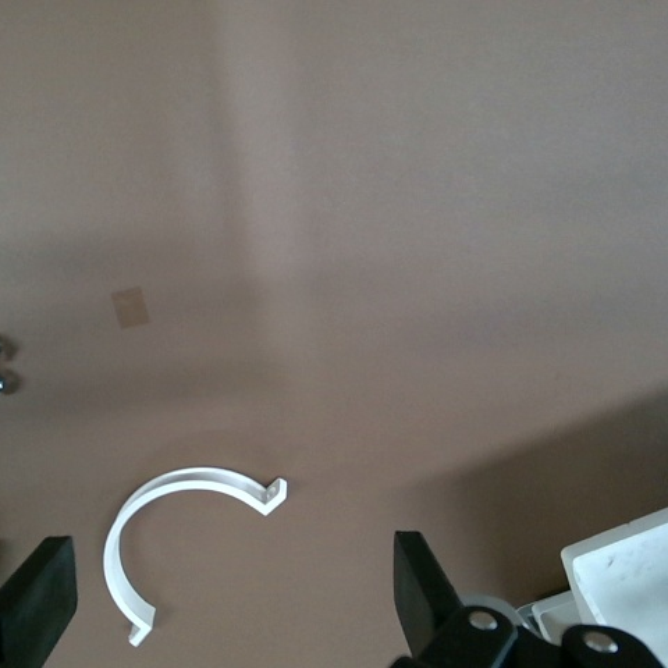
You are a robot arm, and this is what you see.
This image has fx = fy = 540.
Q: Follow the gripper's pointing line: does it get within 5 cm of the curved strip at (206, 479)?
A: no
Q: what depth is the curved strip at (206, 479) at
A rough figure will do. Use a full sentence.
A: The depth of the curved strip at (206, 479) is 45 cm.
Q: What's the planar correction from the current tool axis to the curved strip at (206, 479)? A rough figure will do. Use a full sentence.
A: To center the curved strip at (206, 479) on the tool axis, the gripper moves 4 cm to the left and 8 cm down.
